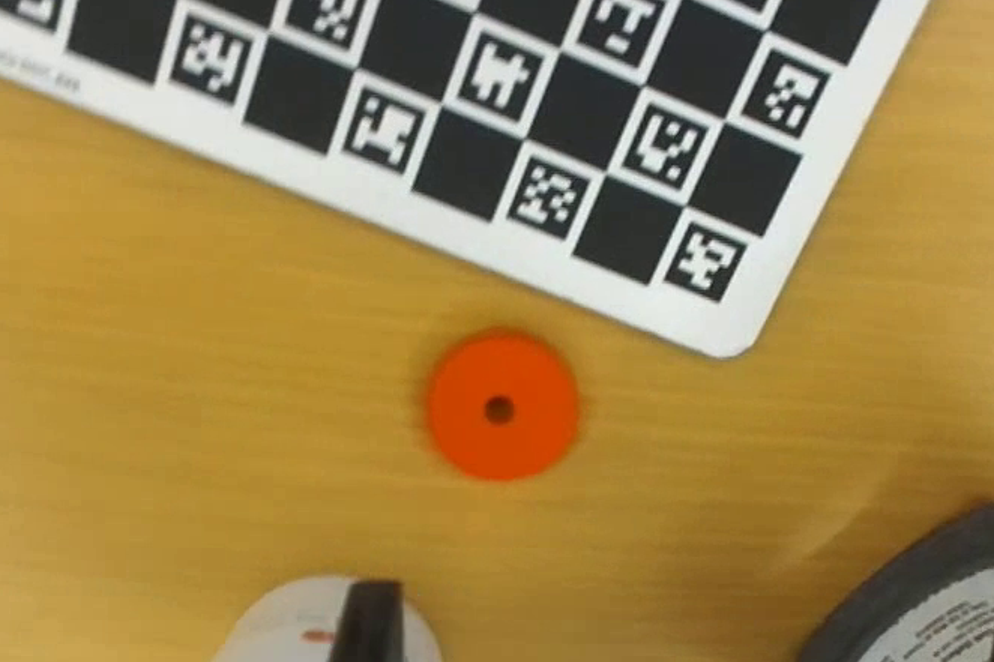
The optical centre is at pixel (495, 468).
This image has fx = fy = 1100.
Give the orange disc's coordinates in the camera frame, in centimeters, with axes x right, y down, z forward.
(0.1, -2.0, 26.4)
